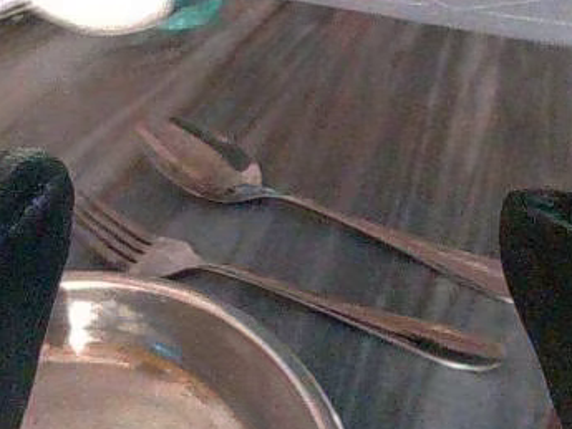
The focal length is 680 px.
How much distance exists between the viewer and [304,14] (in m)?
0.48

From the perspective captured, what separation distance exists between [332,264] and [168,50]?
0.23 m

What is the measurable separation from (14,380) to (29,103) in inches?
12.89

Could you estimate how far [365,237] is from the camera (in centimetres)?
28.0

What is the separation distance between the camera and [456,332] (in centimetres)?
24.2

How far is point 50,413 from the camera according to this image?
0.21 metres

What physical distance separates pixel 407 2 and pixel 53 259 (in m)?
0.46

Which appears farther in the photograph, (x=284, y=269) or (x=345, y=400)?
(x=284, y=269)

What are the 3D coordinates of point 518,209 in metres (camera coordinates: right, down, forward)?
(0.034, -0.001, 0.102)

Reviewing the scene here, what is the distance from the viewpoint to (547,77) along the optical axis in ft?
1.31

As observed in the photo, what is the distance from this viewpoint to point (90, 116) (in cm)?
36.1

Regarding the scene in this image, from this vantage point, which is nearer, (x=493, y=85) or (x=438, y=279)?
(x=438, y=279)

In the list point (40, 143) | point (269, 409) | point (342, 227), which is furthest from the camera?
point (40, 143)

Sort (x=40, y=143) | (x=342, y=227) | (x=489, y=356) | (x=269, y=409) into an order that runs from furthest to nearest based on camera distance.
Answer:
1. (x=40, y=143)
2. (x=342, y=227)
3. (x=489, y=356)
4. (x=269, y=409)

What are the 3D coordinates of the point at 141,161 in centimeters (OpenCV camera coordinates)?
(-7.0, -2.6, 32.3)

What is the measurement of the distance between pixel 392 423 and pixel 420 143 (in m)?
0.16

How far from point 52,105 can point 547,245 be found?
0.33 m

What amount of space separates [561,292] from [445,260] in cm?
17.9

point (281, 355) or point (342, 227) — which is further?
point (342, 227)

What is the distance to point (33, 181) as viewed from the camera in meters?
0.09

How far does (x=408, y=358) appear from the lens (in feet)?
0.77

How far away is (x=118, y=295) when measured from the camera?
0.22m

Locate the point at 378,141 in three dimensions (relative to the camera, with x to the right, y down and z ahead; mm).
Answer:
(46, -37, 340)
